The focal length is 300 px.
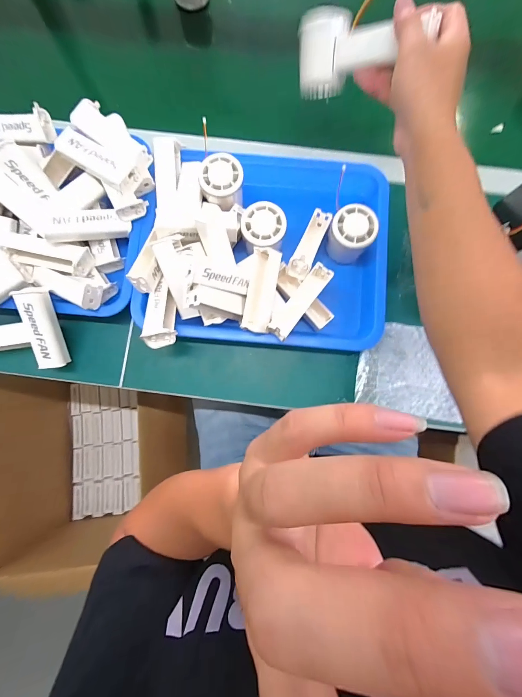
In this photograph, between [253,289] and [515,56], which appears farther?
[515,56]

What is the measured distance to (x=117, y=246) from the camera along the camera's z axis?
0.42m

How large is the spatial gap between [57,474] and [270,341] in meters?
0.88

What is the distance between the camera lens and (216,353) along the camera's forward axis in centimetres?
41.7

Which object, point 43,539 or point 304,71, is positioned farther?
point 43,539

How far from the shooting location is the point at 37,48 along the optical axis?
733mm

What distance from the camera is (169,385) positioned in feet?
1.38

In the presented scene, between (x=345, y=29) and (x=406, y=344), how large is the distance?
36.7 cm

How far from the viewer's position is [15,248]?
1.242ft

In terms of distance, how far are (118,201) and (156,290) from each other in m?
0.12

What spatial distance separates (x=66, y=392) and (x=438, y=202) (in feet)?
3.51

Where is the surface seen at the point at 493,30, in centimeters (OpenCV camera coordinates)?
(84.7, -116.0, 108.4)

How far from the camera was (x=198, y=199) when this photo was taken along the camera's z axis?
0.41 meters

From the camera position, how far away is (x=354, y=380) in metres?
0.41

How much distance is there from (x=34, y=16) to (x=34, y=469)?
3.582 feet

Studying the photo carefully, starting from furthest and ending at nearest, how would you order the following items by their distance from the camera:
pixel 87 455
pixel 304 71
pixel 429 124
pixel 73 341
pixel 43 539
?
pixel 87 455
pixel 43 539
pixel 73 341
pixel 304 71
pixel 429 124

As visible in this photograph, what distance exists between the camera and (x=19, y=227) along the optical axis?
1.328 ft

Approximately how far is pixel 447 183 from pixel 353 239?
122 millimetres

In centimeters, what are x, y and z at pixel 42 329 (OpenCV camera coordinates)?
(-27.4, -2.5, 37.5)

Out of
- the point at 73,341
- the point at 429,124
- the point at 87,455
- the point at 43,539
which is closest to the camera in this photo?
the point at 429,124

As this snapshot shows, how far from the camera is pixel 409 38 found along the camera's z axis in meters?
0.27

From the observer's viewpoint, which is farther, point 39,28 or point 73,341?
point 39,28

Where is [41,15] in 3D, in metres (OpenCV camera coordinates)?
(-0.490, -0.746, 0.669)
